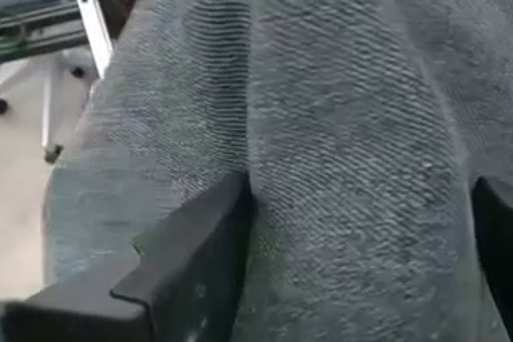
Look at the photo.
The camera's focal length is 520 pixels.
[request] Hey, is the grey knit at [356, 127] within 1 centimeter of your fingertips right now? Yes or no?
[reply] No
